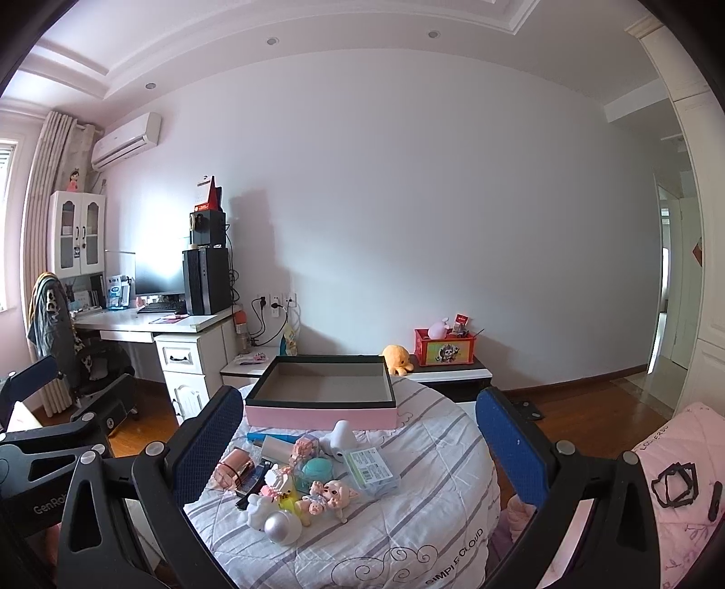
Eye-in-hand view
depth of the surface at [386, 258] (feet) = 5.4
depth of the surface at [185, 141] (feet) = 4.9
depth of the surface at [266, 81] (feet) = 4.7
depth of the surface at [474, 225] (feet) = 5.2
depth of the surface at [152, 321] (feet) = 4.1
